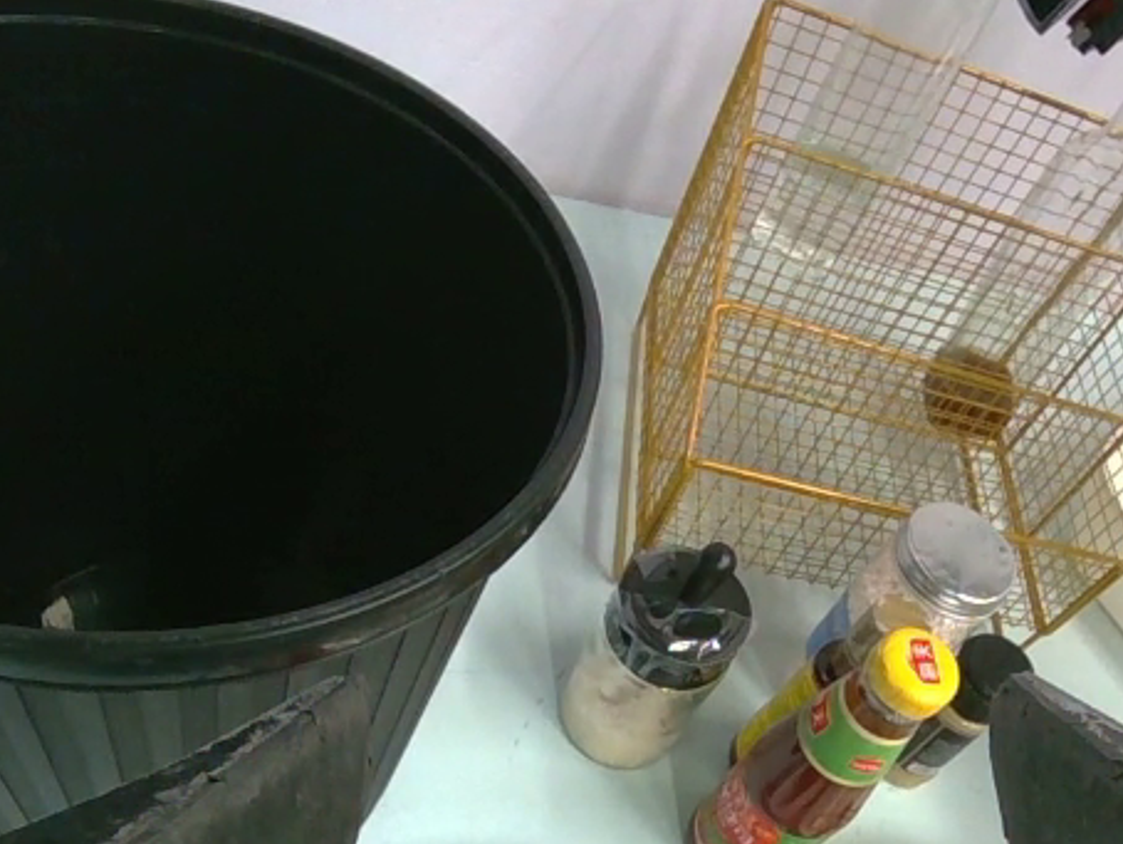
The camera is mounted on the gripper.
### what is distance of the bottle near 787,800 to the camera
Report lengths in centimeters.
44.6 centimeters

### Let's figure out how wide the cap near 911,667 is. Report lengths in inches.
1.3 inches

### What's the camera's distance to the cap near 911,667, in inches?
15.2 inches

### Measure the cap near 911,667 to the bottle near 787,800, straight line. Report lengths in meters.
0.095 meters

